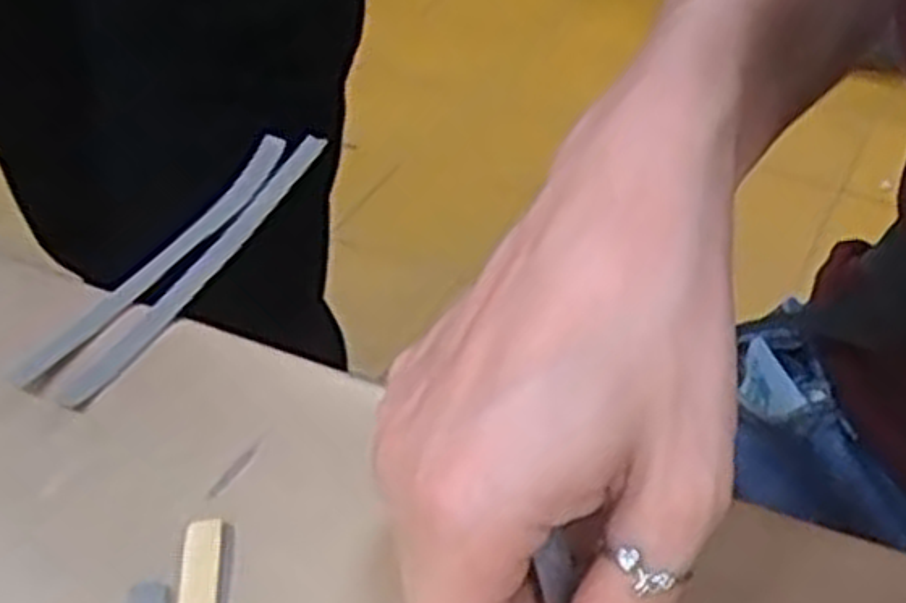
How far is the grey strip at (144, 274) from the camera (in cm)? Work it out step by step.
Opposite edges: (22, 388), (285, 142)
Actual size ~ 11.2 cm
Apparent size = sqrt((285 - 22)**2 + (388 - 142)**2) = 360 px
Focal length ~ 1140 px
Depth = focal length * actual size / apparent size = 1140 * 11.2 / 360 = 35.5 cm
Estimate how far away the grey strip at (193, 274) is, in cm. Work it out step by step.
Opposite edges: (325, 140), (68, 408)
Actual size ~ 11.6 cm
Apparent size = sqrt((325 - 68)**2 + (408 - 140)**2) = 371 px
Depth = focal length * actual size / apparent size = 1140 * 11.6 / 371 = 35.6 cm
